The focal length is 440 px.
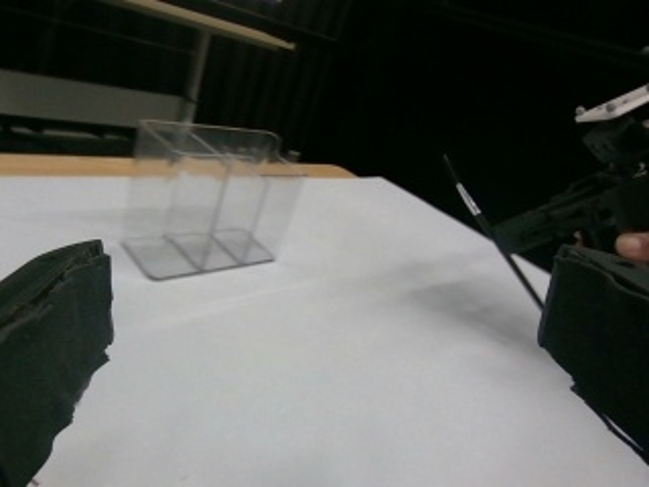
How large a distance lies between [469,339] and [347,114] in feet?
4.291

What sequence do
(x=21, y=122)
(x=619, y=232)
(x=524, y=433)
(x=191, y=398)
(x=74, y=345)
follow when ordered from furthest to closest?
1. (x=21, y=122)
2. (x=619, y=232)
3. (x=524, y=433)
4. (x=191, y=398)
5. (x=74, y=345)

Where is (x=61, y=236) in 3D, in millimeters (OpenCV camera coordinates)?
(-201, -6, 319)

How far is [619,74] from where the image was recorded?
1078 mm

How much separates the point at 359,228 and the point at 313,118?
113.9 centimetres

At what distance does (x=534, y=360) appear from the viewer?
0.417 metres

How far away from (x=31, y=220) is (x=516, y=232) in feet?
1.272

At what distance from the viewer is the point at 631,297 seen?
0.078 m

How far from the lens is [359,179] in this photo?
73.7 centimetres

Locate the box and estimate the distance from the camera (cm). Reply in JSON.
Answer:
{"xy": [203, 197], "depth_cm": 30.4}

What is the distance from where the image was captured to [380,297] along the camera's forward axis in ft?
1.361

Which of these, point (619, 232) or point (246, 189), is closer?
point (246, 189)

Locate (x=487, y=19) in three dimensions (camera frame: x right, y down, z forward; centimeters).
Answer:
(44.5, -61.7, 125.0)

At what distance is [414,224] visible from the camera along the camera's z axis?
24.84 inches

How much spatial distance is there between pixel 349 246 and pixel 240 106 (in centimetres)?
219.1

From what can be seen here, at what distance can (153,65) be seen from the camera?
1.988m

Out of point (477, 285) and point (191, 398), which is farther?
point (477, 285)

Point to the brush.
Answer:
[487,228]

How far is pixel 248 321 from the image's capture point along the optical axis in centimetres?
31.3
